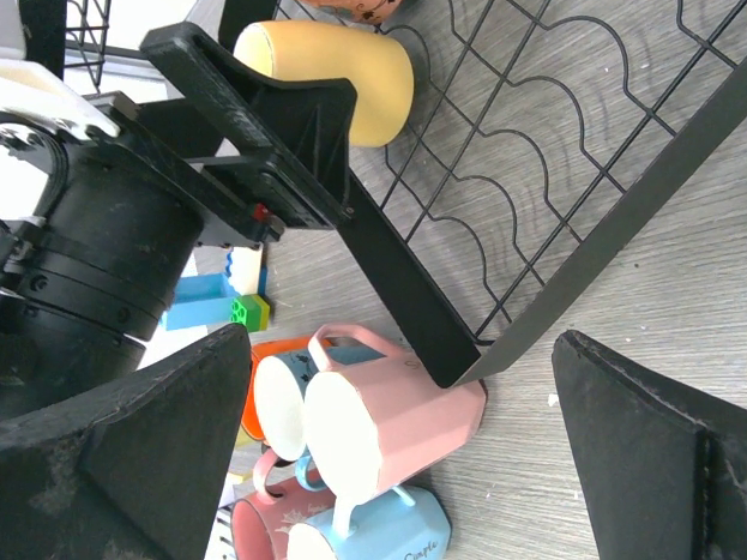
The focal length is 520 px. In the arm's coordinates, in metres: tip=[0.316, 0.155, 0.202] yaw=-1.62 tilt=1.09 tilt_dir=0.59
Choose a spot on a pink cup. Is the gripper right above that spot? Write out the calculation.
Pink cup: pixel (386, 422)
Going straight down, the gripper lands at: (671, 292)
Gap right in the picture ≈ -0.118 m
Gap up in the picture ≈ -0.079 m
Picture right, in the arm's axes = (cos(yaw), sin(yaw)) = (cos(-1.62), sin(-1.62)) = (-0.049, -0.999)
Picture up, in the arm's axes = (-sin(yaw), cos(yaw)) = (0.999, -0.049)
Move = gap right × picture right + gap up × picture up = -0.118 × (-0.049, -0.999) + (-0.079) × (0.999, -0.049) = (-0.073, 0.122) m
New position = tip + move = (0.316, 0.155) + (-0.073, 0.122) = (0.243, 0.277) m
Distance to move = √((-0.073)² + 0.122²) = 0.142 m
Lined up (within 0.02 m)? 0.142 ≥ 0.02, so no
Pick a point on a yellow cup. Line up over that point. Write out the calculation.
Yellow cup: pixel (291, 49)
Going straight down, the gripper lands at: (671, 292)
Gap right in the picture ≈ -0.184 m
Gap up in the picture ≈ 0.145 m
Picture right, in the arm's axes = (cos(yaw), sin(yaw)) = (cos(-1.62), sin(-1.62)) = (-0.049, -0.999)
Picture up, in the arm's axes = (-sin(yaw), cos(yaw)) = (0.999, -0.049)
Move = gap right × picture right + gap up × picture up = -0.184 × (-0.049, -0.999) + 0.145 × (0.999, -0.049) = (0.154, 0.177) m
New position = tip + move = (0.316, 0.155) + (0.154, 0.177) = (0.470, 0.332) m
Distance to move = √(0.154² + 0.177²) = 0.235 m
Already lined up (within 0.02 m)? 0.235 ≥ 0.02, so no
